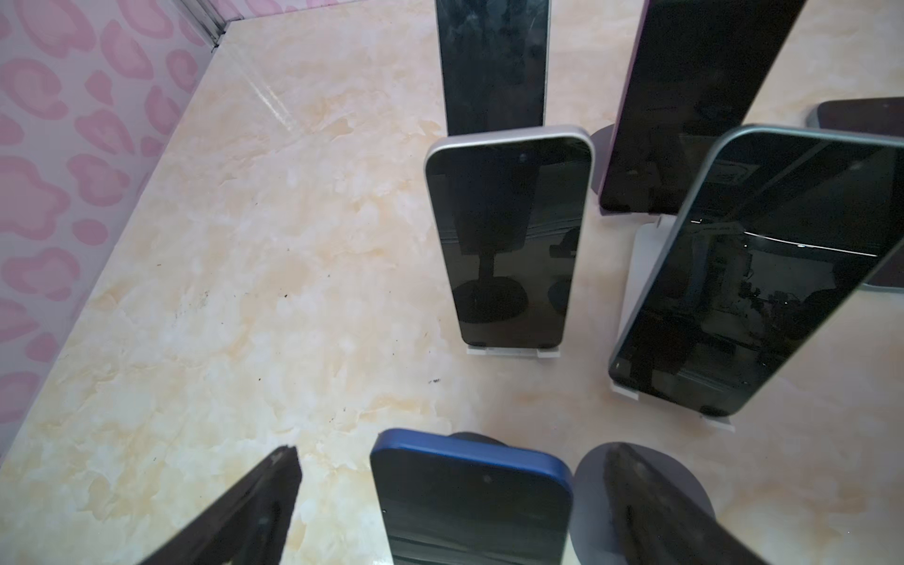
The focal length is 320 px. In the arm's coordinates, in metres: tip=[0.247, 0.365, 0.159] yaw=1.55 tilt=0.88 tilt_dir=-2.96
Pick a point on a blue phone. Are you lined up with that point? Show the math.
Blue phone: pixel (470, 504)
Spot straight below the gripper: (454, 460)
Error right in the picture ≈ 0.002 m
Error up in the picture ≈ -0.014 m
Picture right, in the arm's axes = (cos(yaw), sin(yaw)) = (cos(1.55), sin(1.55)) = (0.021, 1.000)
Picture up, in the arm's axes = (-sin(yaw), cos(yaw)) = (-1.000, 0.021)
Move = error right × picture right + error up × picture up = 0.002 × (0.021, 1.000) + (-0.014) × (-1.000, 0.021) = (0.014, 0.002) m
Goal = tip + move = (0.247, 0.365) + (0.014, 0.002) = (0.261, 0.367) m
Length of the move = √(0.014² + 0.002²) = 0.014 m
Lined up (within 0.02 m)? 0.014 < 0.02, so yes
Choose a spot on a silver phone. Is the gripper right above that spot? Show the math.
Silver phone: pixel (509, 239)
Spot straight below the gripper: (454, 460)
Error right in the picture ≈ 0.023 m
Error up in the picture ≈ 0.091 m
Picture right, in the arm's axes = (cos(yaw), sin(yaw)) = (cos(1.55), sin(1.55)) = (0.021, 1.000)
Picture up, in the arm's axes = (-sin(yaw), cos(yaw)) = (-1.000, 0.021)
Move = error right × picture right + error up × picture up = 0.023 × (0.021, 1.000) + 0.091 × (-1.000, 0.021) = (-0.091, 0.025) m
Goal = tip + move = (0.247, 0.365) + (-0.091, 0.025) = (0.156, 0.390) m
Length of the move = √((-0.091)² + 0.025²) = 0.094 m
Lined up (within 0.02 m)? 0.094 ≥ 0.02, so no
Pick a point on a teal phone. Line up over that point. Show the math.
Teal phone: pixel (754, 273)
Spot straight below the gripper: (454, 460)
Error right in the picture ≈ 0.130 m
Error up in the picture ≈ 0.069 m
Picture right, in the arm's axes = (cos(yaw), sin(yaw)) = (cos(1.55), sin(1.55)) = (0.021, 1.000)
Picture up, in the arm's axes = (-sin(yaw), cos(yaw)) = (-1.000, 0.021)
Move = error right × picture right + error up × picture up = 0.130 × (0.021, 1.000) + 0.069 × (-1.000, 0.021) = (-0.066, 0.131) m
Goal = tip + move = (0.247, 0.365) + (-0.066, 0.131) = (0.181, 0.496) m
Length of the move = √((-0.066)² + 0.131²) = 0.147 m
Lined up before the move (within 0.02 m)? 0.147 ≥ 0.02, so no
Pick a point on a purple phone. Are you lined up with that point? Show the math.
Purple phone: pixel (685, 98)
Spot straight below the gripper: (454, 460)
Error right in the picture ≈ 0.132 m
Error up in the picture ≈ 0.179 m
Picture right, in the arm's axes = (cos(yaw), sin(yaw)) = (cos(1.55), sin(1.55)) = (0.021, 1.000)
Picture up, in the arm's axes = (-sin(yaw), cos(yaw)) = (-1.000, 0.021)
Move = error right × picture right + error up × picture up = 0.132 × (0.021, 1.000) + 0.179 × (-1.000, 0.021) = (-0.176, 0.136) m
Goal = tip + move = (0.247, 0.365) + (-0.176, 0.136) = (0.071, 0.501) m
Length of the move = √((-0.176)² + 0.136²) = 0.222 m
Lined up (within 0.02 m)? 0.222 ≥ 0.02, so no
